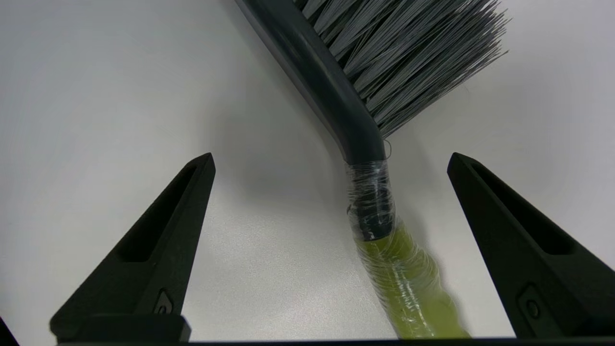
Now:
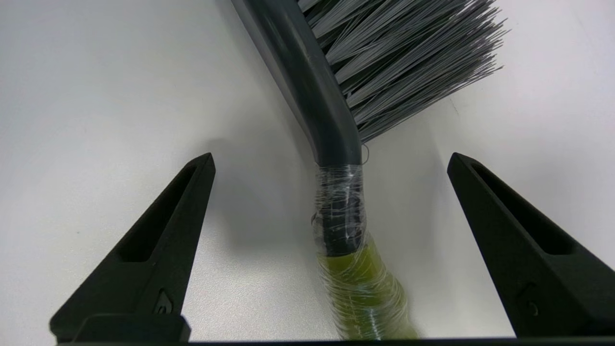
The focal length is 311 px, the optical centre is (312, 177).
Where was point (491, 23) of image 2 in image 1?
[492, 14]
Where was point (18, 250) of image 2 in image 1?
hidden
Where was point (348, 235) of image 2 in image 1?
[380, 222]
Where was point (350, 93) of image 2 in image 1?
[368, 98]
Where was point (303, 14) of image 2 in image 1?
[318, 35]
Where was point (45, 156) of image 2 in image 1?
[115, 183]
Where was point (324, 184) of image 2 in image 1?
[355, 180]
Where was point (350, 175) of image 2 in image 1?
[376, 170]
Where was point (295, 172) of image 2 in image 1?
[326, 169]
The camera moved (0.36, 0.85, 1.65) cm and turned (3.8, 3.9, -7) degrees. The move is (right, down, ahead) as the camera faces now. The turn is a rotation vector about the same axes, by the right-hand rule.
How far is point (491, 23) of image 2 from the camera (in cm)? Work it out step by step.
Same point in image 1: (492, 14)
Lens distortion: small
With the camera's turn undone = (492, 14) rotated by (-3.8, -3.9, 7) degrees = (476, 65)
Disparity in y = 65 - 23 = 42 px
Pixels from centre = 65 - 177 = -112 px
Depth = (focal length * move down - pixels from centre * move ahead) / disparity = (311 * 0.85 - (-112) * 1.65) / 42 = (264.35 - (-184.8)) / 42 = 449.15 / 42 = 10.7 cm
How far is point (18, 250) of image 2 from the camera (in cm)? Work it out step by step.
Same point in image 1: hidden, so can't triangulate
Depth ~ 12.3 cm
